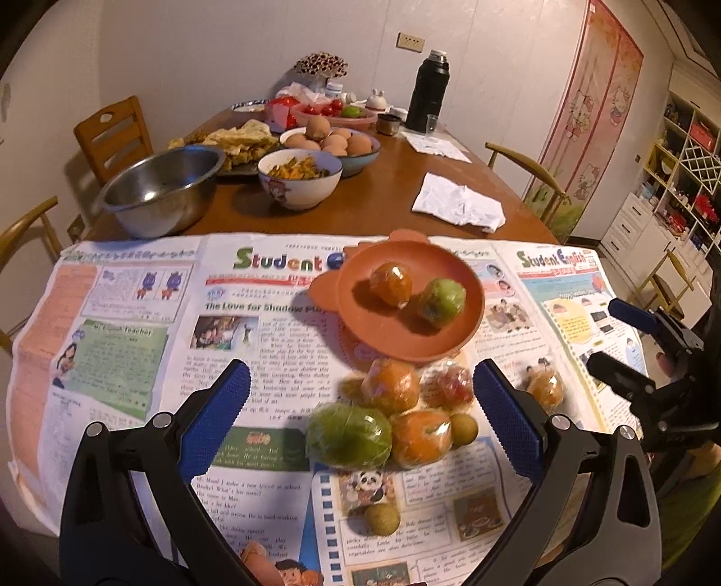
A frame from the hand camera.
### Is the claim 'the steel bowl at (x=153, y=202) is not on the right side of the photo' correct?
yes

### Which side border of the image, right or left, has more space between it and the steel bowl at (x=153, y=202)?
right

